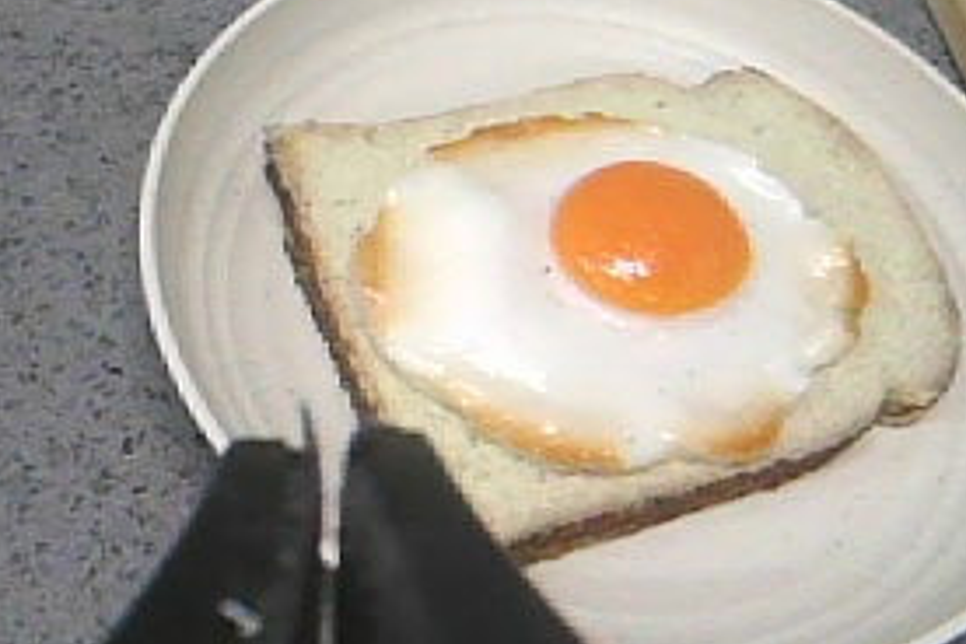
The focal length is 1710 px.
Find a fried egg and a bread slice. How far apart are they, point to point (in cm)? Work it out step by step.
Fried egg: at (614, 292), depth ≈ 34.8 cm
Bread slice: at (334, 173), depth ≈ 37.2 cm
Gap across the image ≈ 6.1 cm
Depth gap = 37.2 − 34.8 = 2.4 cm
Straight-line distance = √(gap across the image² + depth gap²) = √(6.1² + 2.4²) = 6.6 cm
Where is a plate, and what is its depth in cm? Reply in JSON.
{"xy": [817, 582], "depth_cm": 33.5}
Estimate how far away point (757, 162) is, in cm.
37.8
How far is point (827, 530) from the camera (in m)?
0.344
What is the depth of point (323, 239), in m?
0.359
